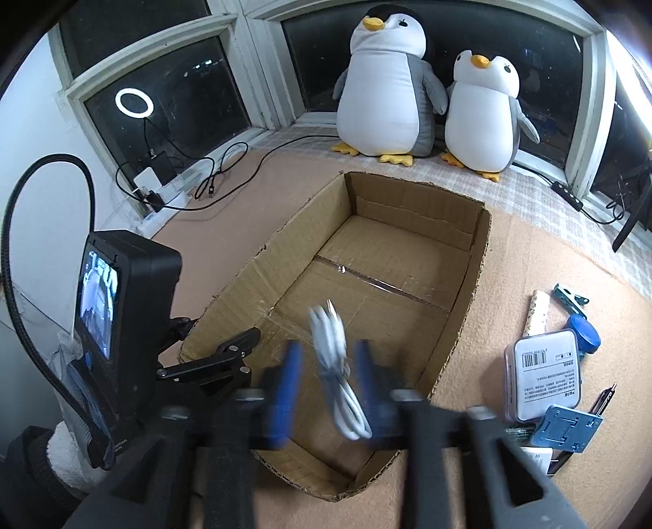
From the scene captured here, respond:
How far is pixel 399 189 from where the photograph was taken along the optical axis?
243 mm

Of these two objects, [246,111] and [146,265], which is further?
[246,111]

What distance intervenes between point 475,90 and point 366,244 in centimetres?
28.5

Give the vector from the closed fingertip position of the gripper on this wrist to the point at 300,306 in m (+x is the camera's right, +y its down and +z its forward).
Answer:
(-0.027, -0.013, 0.114)

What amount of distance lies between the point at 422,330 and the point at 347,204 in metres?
0.171

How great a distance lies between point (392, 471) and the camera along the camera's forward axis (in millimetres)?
146

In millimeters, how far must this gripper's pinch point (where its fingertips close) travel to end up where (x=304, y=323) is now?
104

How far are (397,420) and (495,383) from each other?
16.3 centimetres

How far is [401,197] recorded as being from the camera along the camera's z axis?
0.250 meters

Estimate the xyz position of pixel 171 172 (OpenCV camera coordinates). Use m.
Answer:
(-0.319, -0.225, 0.407)

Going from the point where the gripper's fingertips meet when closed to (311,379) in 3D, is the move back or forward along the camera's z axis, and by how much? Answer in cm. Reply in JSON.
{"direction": "forward", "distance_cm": 6.9}

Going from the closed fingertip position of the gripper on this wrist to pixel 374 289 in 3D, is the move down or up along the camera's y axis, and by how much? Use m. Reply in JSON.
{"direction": "up", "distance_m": 0.030}

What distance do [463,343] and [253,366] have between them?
18.9cm

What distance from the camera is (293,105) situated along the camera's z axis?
0.536 meters

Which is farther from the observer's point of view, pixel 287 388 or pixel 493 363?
pixel 493 363

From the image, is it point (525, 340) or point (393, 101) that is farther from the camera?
point (393, 101)

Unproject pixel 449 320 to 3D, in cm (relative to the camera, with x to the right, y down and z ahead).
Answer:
(10.3, 3.2, 19.3)

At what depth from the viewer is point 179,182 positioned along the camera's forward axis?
1.423 ft

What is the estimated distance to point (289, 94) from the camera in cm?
50.8

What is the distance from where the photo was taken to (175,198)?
1.364 feet

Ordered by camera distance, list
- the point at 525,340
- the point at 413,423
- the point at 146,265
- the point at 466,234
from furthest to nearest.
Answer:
1. the point at 466,234
2. the point at 525,340
3. the point at 146,265
4. the point at 413,423

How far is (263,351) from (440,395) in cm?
15.9

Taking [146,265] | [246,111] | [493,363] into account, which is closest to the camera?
[146,265]

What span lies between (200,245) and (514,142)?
0.505 m

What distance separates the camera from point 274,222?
1.095 feet

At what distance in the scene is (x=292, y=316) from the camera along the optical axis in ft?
0.781

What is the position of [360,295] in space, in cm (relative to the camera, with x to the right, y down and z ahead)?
(3.1, 1.2, 23.7)
